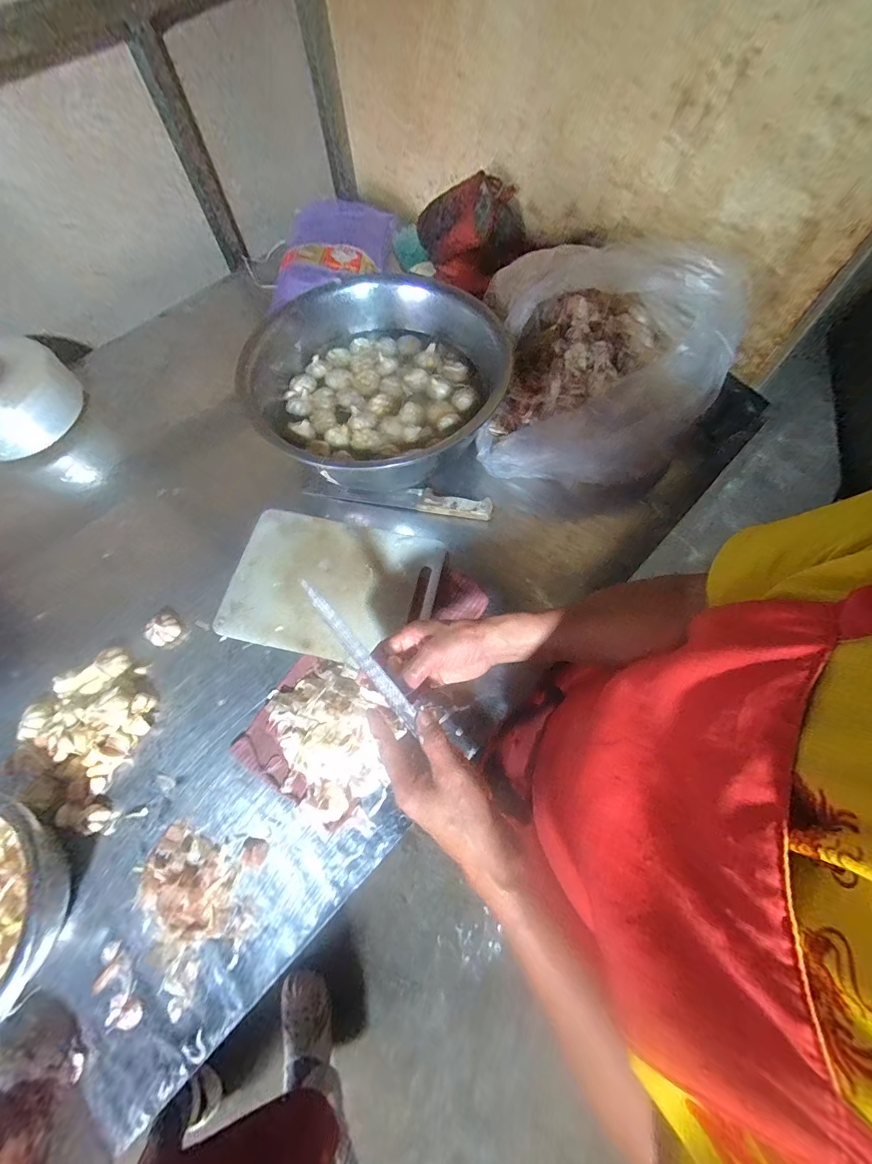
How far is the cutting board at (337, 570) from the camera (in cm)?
67.3
